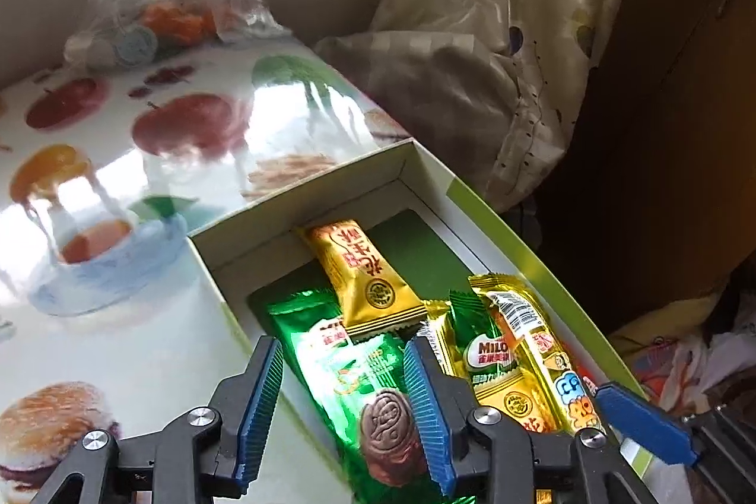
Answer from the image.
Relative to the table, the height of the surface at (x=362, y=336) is 1.1 in.
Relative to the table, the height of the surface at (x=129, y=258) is 0.0 in.
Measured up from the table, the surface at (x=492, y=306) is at 0.8 in.
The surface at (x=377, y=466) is 1.8 in above the table.
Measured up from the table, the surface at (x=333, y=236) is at 0.9 in.
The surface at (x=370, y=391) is 1.4 in above the table.
